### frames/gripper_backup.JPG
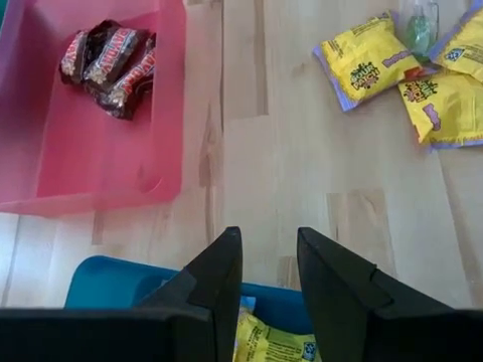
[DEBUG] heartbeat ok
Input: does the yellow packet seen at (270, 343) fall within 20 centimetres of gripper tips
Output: yes
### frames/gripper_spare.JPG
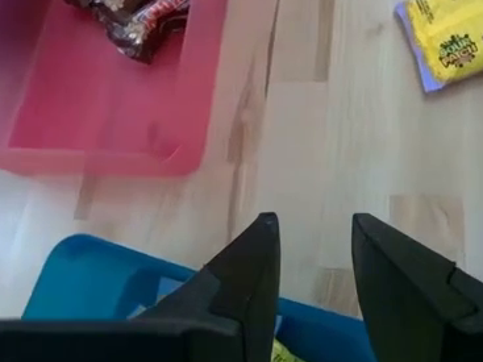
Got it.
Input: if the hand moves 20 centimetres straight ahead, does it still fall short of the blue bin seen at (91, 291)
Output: no
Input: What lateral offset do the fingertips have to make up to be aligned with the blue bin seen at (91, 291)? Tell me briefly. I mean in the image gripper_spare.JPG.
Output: I'd say 12.0 centimetres left.
